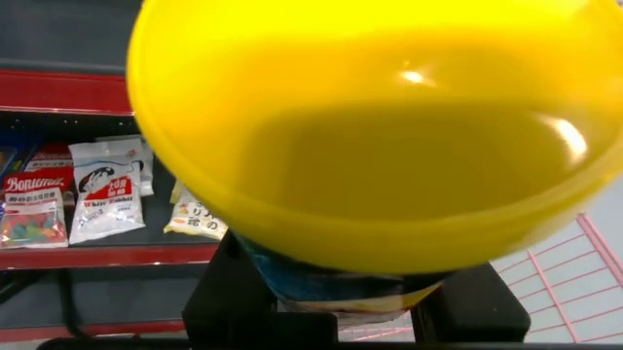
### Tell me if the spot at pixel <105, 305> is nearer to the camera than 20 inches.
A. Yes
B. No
B

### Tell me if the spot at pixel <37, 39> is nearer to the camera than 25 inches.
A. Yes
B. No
A

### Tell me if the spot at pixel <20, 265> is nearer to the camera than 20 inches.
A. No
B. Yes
A

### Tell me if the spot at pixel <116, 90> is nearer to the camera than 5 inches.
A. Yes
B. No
B

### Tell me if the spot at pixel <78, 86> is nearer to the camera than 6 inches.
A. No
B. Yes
A

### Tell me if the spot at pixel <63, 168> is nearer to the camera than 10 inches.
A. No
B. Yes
A

